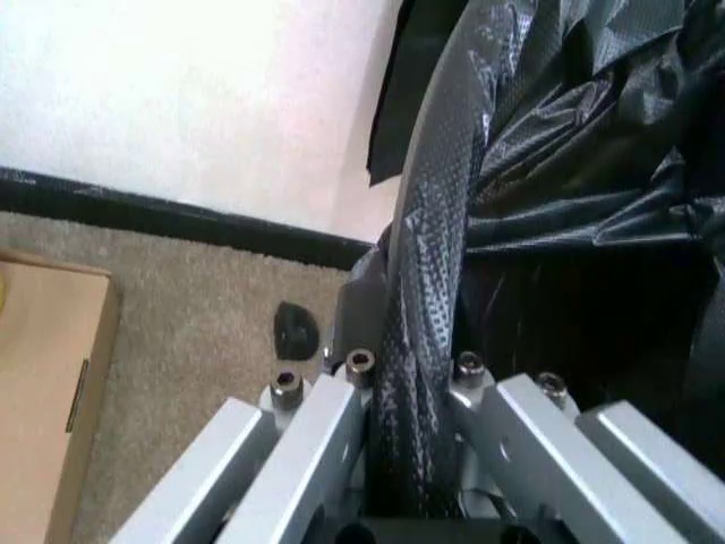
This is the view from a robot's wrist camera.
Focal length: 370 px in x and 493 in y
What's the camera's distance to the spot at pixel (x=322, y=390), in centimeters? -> 8.4
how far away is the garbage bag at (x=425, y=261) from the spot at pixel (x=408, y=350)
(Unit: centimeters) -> 1.7
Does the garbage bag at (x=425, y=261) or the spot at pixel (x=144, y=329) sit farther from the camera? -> spot at pixel (x=144, y=329)
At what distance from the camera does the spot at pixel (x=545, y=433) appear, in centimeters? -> 6.8
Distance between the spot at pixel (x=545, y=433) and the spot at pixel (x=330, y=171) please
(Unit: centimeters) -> 38.1
